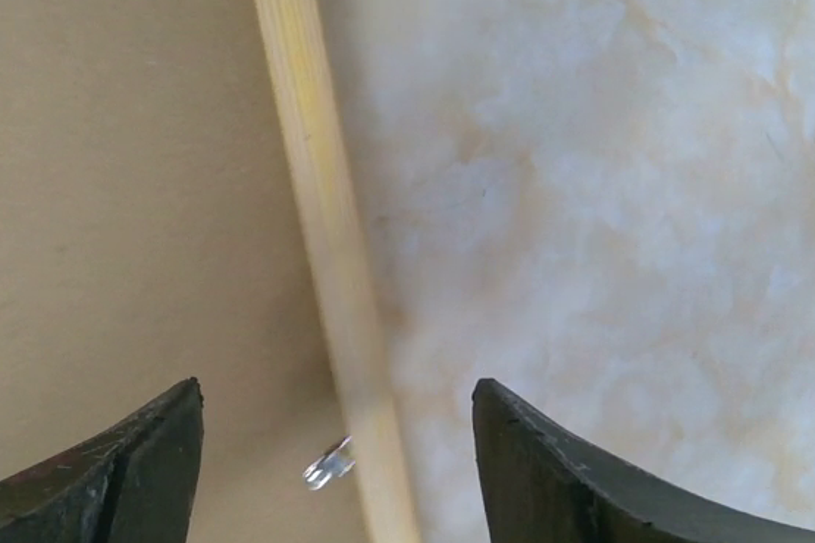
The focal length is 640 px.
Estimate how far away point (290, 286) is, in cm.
18.8
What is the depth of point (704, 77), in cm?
17.8
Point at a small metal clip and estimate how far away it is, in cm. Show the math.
Location: (335, 463)
Edge pixels: (305, 482), (350, 452)
Span in the image = √((350 − 305)² + (482 − 452)²) = 54 px
Physical span ≈ 1.8 cm
Distance from the camera = focal length × physical span / span in the image = 640 × 1.8 / 54 = 21.3 cm
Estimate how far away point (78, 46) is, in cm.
16.5
